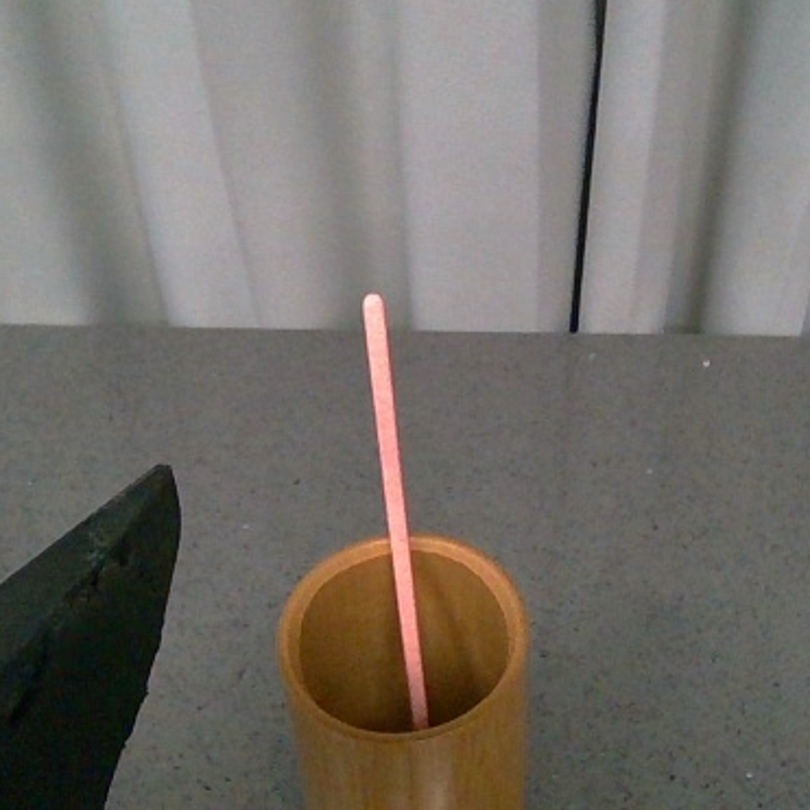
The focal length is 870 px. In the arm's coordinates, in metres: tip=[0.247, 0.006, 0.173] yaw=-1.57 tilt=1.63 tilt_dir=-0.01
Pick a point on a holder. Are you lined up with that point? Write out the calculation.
Holder: pixel (396, 691)
Where the gripper would land if it went straight down: below the image
Gap right in the image ≈ -0.033 m
Gap up in the image ≈ 0.149 m
Image right, in the arm's axes = (cos(yaw), sin(yaw)) = (cos(-1.57), sin(-1.57)) = (0.001, -1.000)
Image up, in the arm's axes = (-sin(yaw), cos(yaw)) = (1.000, 0.001)
Move = gap right × image right + gap up × image up = -0.033 × (0.001, -1.000) + 0.149 × (1.000, 0.001) = (0.149, 0.033) m
Goal = tip + move = (0.247, 0.006) + (0.149, 0.033) = (0.396, 0.039) m
Length of the move = √(0.149² + 0.033²) = 0.153 m
Lined up (within 0.02 m)? 0.153 ≥ 0.02, so no
